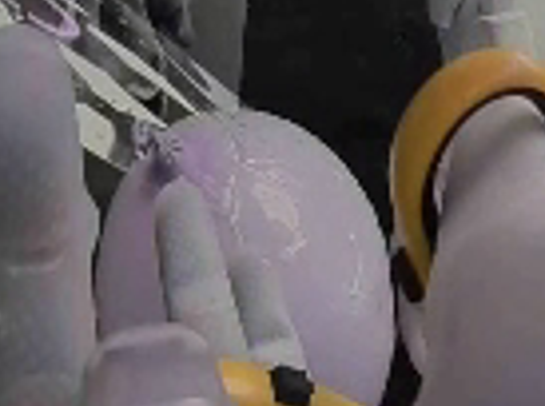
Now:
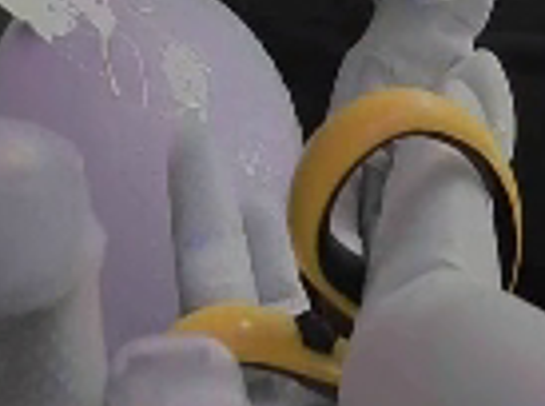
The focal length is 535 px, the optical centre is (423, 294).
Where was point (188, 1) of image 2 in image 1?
[289, 149]
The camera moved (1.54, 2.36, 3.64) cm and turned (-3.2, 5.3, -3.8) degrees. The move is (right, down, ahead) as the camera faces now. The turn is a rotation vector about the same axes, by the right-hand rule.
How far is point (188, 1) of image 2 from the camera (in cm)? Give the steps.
Same point in image 1: (289, 149)
Lens distortion: too large to triangulate
Depth by eye ≈ 19.1 cm
